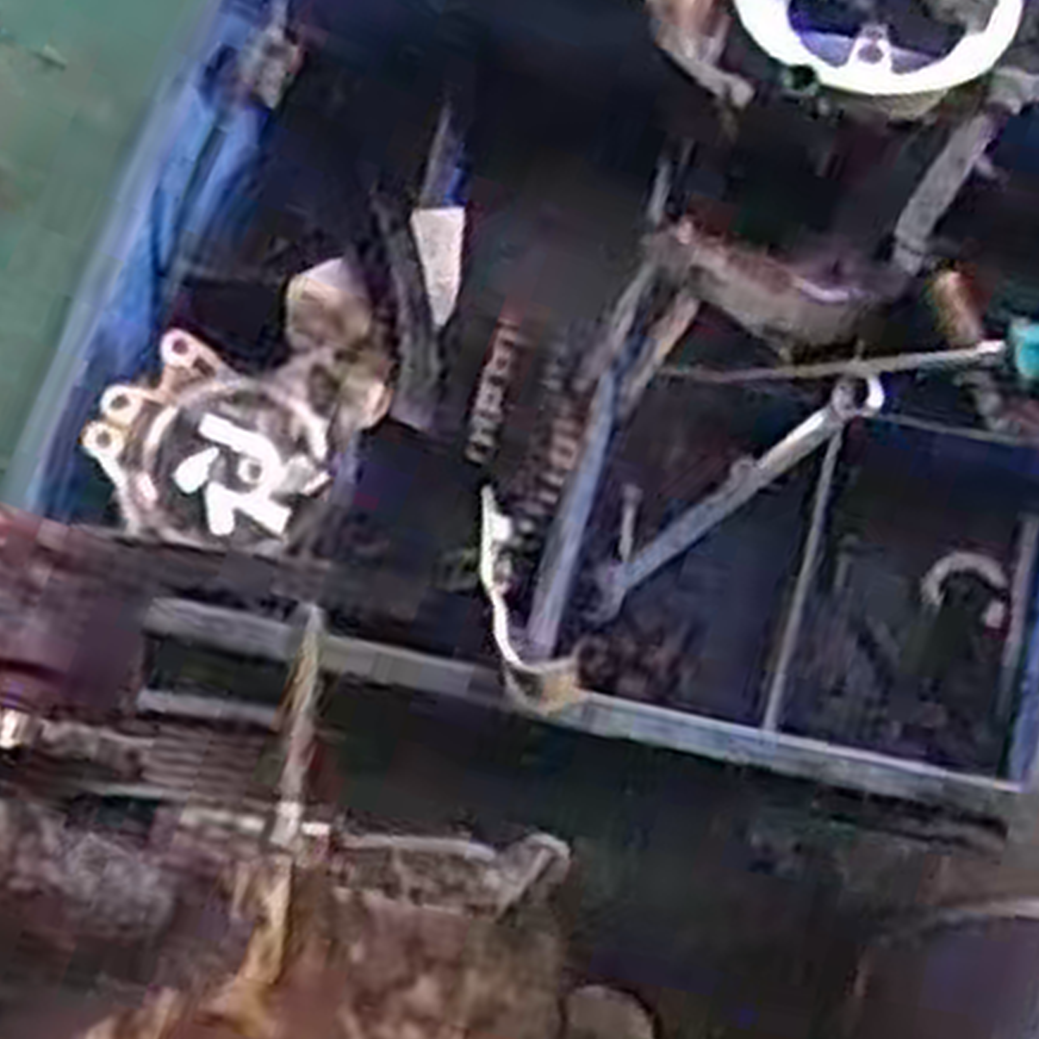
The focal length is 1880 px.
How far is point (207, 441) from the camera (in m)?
0.766
